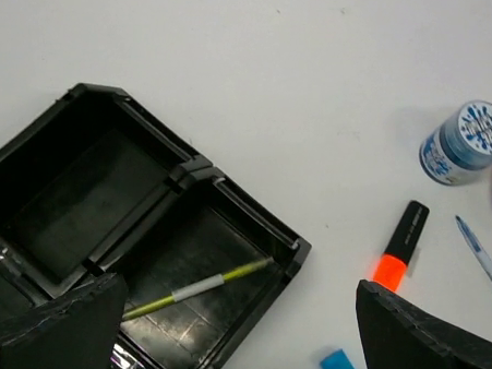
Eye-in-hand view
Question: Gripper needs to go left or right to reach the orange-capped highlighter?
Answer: Right.

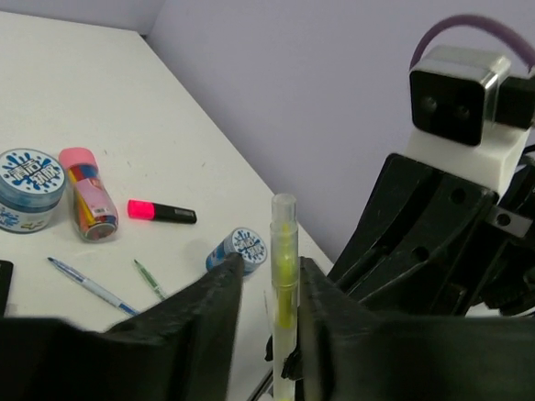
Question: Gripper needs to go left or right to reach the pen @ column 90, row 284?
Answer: Left.

